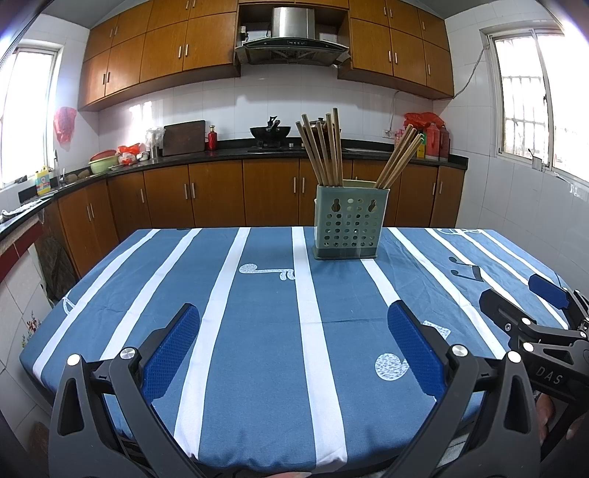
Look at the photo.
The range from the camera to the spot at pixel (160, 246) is 46.7 cm.
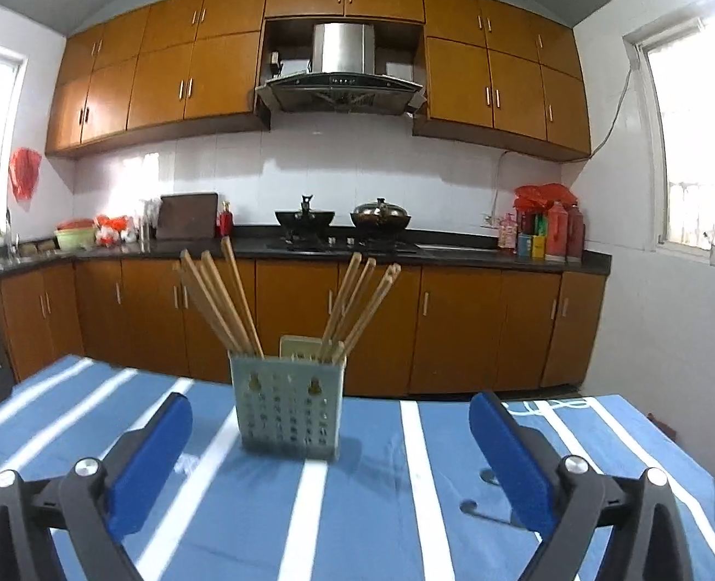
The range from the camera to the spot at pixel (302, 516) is 29.1 cm.
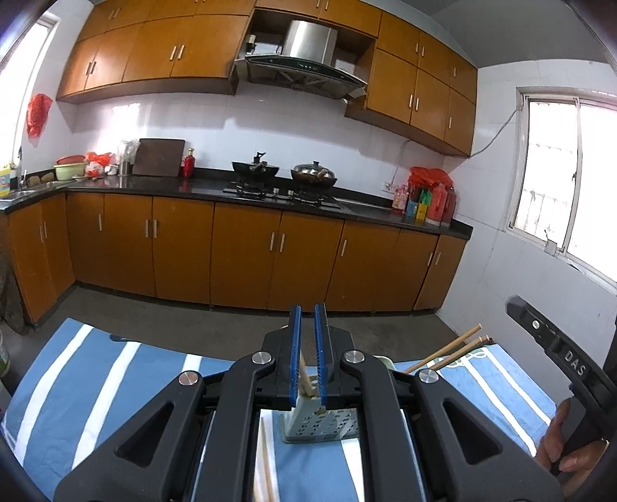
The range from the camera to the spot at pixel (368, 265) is 156.3 cm.
